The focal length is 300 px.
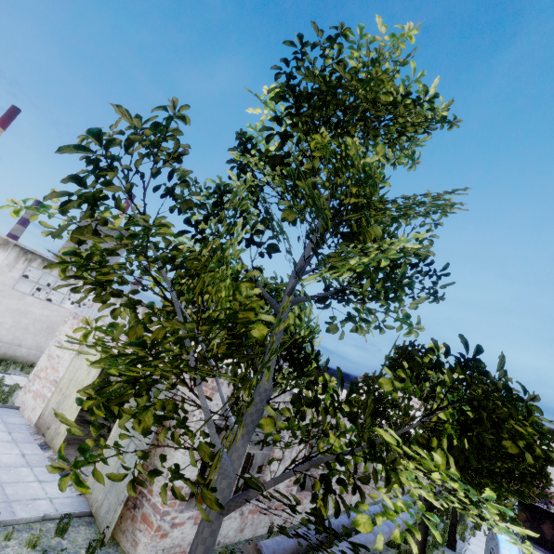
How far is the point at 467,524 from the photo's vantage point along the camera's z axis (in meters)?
23.2

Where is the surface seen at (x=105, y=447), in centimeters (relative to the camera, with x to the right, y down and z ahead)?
(-154, 152, 273)

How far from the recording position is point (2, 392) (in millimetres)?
14676

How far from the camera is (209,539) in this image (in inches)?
144

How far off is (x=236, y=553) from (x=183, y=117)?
39.1 feet

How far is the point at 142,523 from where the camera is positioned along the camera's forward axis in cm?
799

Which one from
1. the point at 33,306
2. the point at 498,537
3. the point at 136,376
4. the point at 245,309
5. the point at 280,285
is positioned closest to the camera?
the point at 245,309

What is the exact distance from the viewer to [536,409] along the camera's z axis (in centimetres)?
245

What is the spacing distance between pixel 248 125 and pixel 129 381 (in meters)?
4.77

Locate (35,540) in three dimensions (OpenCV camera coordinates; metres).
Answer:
(-5.48, 5.99, 7.01)

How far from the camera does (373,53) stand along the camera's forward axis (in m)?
4.52

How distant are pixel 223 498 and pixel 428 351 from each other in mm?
3109

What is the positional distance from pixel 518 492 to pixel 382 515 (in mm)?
8792

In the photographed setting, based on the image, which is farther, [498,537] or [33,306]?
[33,306]

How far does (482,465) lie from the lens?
8422mm

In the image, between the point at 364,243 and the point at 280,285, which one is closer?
the point at 364,243

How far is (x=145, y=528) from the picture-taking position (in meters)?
7.89

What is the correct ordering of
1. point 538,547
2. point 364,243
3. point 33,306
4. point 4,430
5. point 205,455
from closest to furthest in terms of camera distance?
point 205,455 → point 364,243 → point 4,430 → point 33,306 → point 538,547

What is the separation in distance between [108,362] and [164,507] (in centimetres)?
793

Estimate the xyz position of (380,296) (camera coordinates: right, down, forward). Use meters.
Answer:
(1.58, 0.28, 4.51)

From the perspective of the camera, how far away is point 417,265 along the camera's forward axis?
4.81m

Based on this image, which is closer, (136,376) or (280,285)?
(136,376)

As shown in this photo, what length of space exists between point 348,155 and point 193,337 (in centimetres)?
301
